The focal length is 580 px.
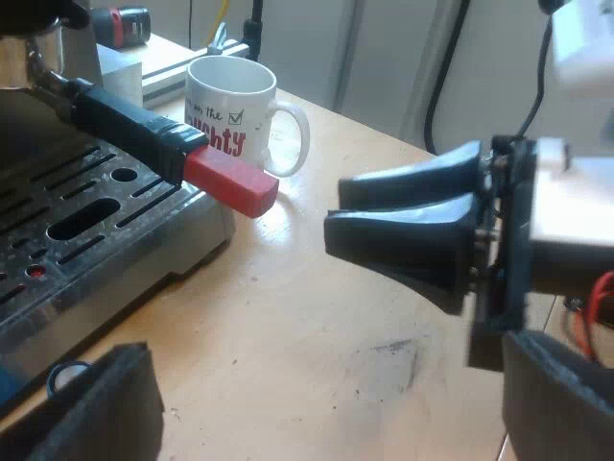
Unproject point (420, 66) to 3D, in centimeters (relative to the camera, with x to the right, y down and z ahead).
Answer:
(24.4, -41.1, 134.8)

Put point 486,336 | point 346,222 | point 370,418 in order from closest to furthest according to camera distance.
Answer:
1. point 486,336
2. point 346,222
3. point 370,418

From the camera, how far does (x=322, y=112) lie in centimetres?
71.6

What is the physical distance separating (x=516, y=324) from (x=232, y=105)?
354mm

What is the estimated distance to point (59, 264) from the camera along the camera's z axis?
13.99 inches

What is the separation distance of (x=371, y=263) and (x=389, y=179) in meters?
0.053

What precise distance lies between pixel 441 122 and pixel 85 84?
1.217 metres

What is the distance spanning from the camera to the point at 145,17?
75.4 centimetres

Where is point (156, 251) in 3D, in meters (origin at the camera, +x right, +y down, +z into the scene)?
(-0.107, 0.004, 0.395)

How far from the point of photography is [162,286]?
17.13 inches

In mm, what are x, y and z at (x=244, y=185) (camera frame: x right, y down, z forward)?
(-35, -30, 291)

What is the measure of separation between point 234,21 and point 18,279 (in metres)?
1.060

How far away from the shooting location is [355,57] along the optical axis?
1.402 meters

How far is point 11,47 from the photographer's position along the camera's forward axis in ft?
1.037

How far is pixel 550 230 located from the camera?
24.4cm

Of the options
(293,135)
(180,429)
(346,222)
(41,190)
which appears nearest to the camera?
(346,222)

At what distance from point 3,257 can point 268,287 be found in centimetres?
18.5

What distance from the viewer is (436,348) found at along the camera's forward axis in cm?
43.9

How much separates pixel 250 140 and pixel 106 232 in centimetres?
18.9

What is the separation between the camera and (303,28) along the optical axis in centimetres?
141.3

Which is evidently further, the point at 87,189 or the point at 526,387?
the point at 87,189

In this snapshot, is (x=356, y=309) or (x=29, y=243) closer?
(x=29, y=243)

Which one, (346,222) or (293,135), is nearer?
(346,222)
